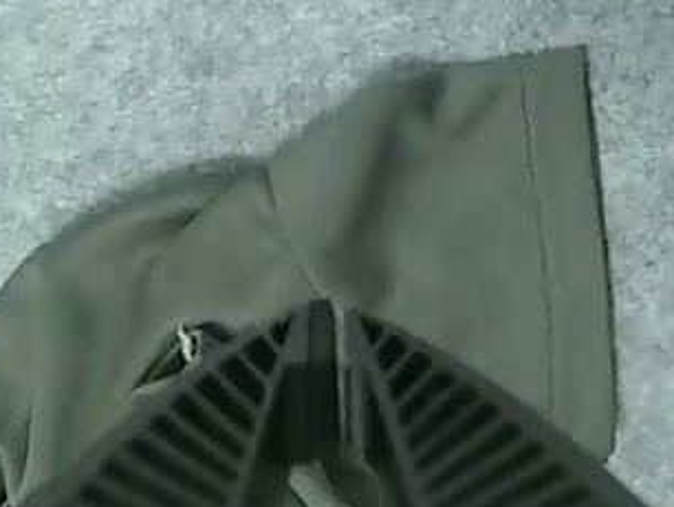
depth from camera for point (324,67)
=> 0.297 m
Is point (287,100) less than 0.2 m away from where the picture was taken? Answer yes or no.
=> no
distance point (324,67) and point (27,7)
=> 0.105 m
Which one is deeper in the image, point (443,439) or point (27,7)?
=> point (27,7)
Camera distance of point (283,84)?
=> 0.302 m
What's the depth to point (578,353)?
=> 0.273 m
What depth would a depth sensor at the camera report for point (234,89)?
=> 0.307 m
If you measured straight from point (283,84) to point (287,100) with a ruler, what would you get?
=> 0.005 m
